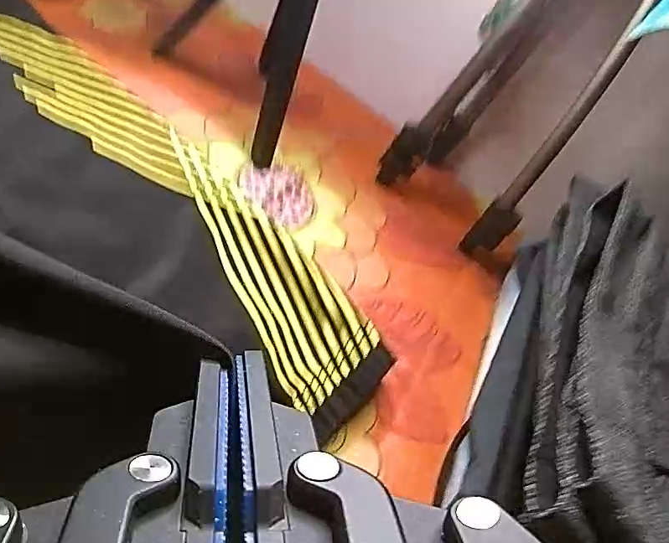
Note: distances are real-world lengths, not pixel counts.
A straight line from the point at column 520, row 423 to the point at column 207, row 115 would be twenty-seven centimetres long.
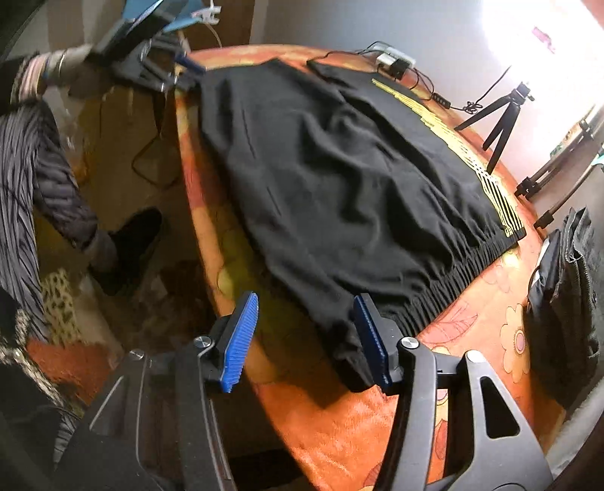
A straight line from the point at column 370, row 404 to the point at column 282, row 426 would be six centimetres long.
